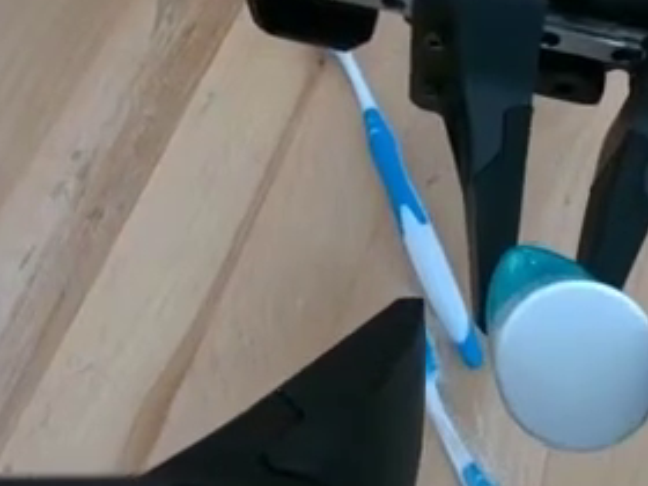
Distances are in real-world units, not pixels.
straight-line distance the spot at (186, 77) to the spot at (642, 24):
21.9 cm
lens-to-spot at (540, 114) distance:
33.5 cm
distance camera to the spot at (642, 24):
17.1 cm
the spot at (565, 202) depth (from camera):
31.9 cm
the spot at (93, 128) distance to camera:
33.2 cm
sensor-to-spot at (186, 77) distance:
34.1 cm
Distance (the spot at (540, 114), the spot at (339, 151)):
9.5 cm
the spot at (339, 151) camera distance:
32.8 cm
